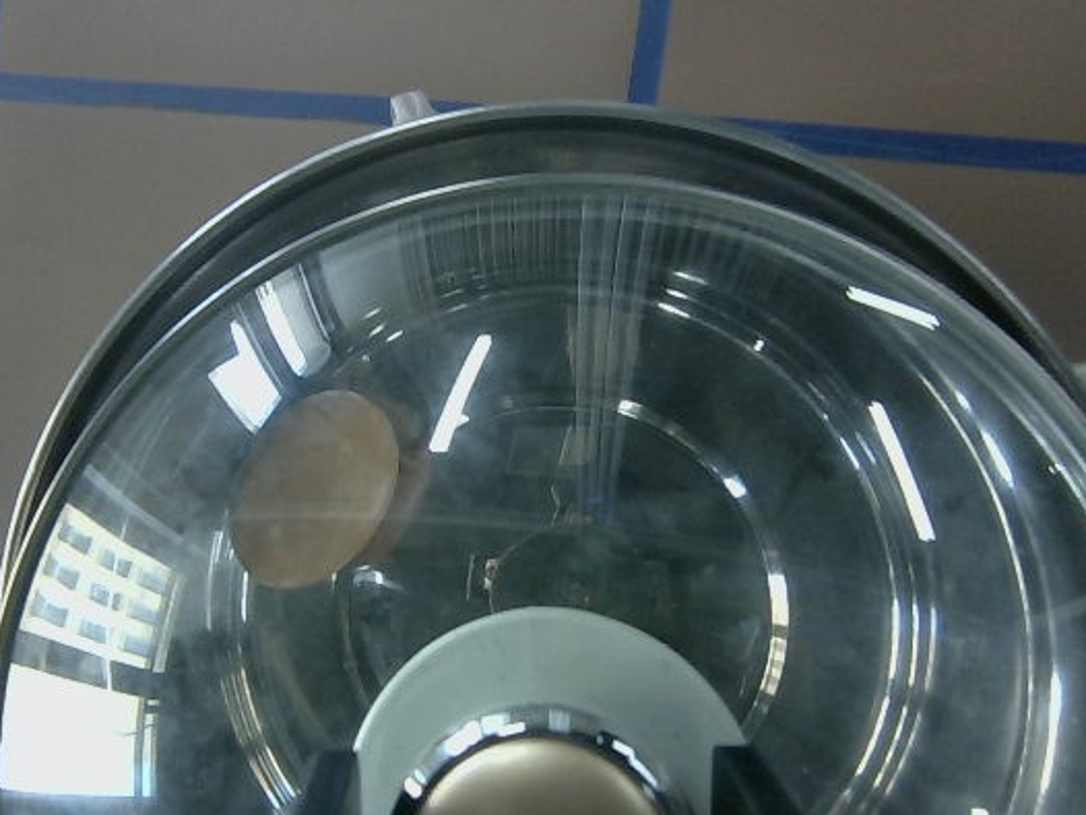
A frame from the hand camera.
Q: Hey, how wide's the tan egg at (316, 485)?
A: 3.3 cm
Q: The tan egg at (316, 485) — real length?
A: 5.0 cm
